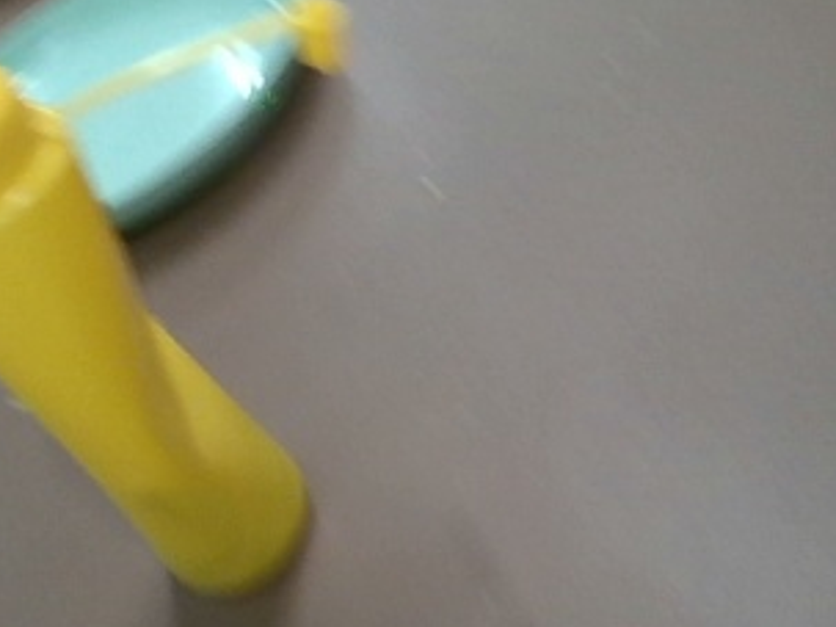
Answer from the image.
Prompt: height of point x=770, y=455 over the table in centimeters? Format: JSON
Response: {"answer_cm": 0.0}

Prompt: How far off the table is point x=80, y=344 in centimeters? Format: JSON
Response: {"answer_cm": 9.7}

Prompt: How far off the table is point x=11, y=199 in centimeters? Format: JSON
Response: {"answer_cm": 13.2}

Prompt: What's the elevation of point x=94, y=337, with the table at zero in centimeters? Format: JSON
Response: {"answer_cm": 9.6}

